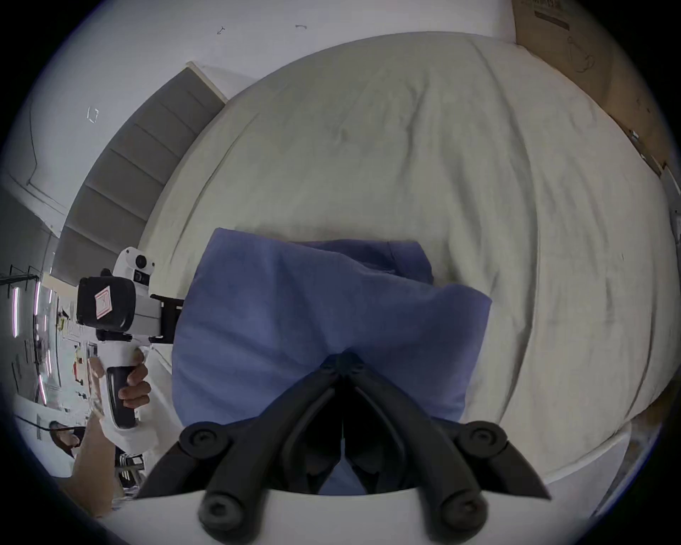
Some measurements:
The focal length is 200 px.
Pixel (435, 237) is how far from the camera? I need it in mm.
129 mm
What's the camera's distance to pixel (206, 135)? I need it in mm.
515 mm
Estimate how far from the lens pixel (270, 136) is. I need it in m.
0.267 m
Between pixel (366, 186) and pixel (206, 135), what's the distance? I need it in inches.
29.7 in
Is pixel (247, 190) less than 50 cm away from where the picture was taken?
Yes
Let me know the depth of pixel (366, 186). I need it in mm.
163 mm
